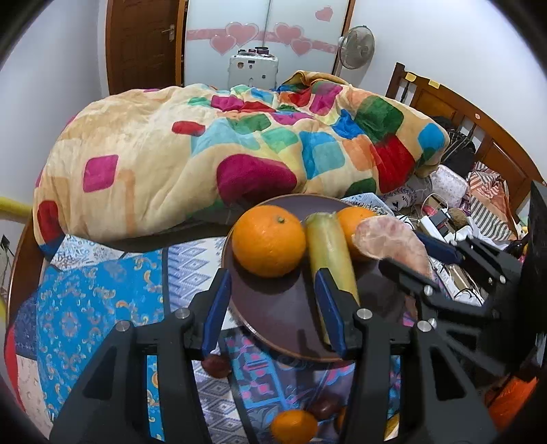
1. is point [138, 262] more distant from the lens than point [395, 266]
Yes
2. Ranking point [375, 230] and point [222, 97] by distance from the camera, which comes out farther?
Point [222, 97]
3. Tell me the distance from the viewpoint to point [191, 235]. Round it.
38 cm
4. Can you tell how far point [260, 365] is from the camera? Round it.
14 cm
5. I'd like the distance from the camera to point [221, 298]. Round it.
9 cm
